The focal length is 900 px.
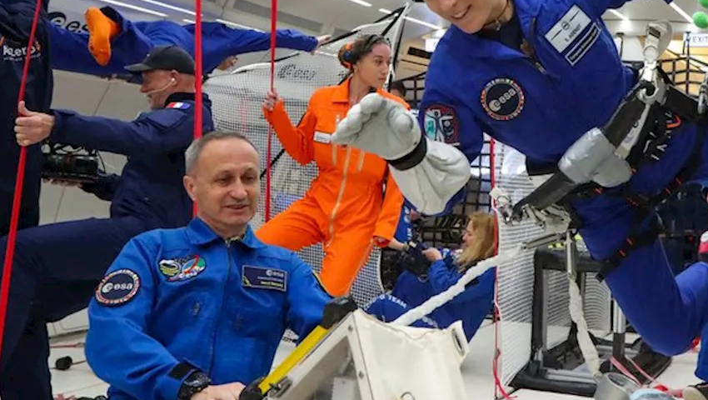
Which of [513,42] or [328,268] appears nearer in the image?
[513,42]

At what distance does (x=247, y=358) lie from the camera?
2.37m

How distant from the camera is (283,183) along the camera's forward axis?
605cm

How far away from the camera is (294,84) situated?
604cm

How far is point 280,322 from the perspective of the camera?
2448 millimetres

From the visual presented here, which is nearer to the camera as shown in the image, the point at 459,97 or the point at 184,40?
the point at 459,97

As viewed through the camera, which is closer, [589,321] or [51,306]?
[51,306]

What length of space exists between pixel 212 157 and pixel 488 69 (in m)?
0.81

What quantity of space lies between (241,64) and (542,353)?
488cm

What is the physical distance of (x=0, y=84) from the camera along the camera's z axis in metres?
3.35

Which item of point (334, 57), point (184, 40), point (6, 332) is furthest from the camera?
point (334, 57)

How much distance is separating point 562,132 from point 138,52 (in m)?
2.35

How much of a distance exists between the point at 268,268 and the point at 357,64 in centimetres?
244

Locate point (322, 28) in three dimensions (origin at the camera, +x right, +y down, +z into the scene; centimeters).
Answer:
(-40, -218, 1146)

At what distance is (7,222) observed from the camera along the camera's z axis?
348 cm

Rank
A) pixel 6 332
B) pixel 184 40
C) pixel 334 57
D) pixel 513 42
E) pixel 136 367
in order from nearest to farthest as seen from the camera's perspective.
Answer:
pixel 136 367 < pixel 513 42 < pixel 6 332 < pixel 184 40 < pixel 334 57

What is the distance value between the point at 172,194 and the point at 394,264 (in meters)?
2.75

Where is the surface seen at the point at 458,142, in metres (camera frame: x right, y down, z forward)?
(0.30, -0.16, 2.54)

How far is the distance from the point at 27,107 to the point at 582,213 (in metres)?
2.10

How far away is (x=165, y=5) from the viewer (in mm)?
8705

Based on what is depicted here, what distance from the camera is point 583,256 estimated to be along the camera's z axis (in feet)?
17.4

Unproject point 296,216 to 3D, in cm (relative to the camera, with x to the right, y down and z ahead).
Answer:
(-30, 8, 473)

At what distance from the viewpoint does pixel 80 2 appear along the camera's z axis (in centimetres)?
736
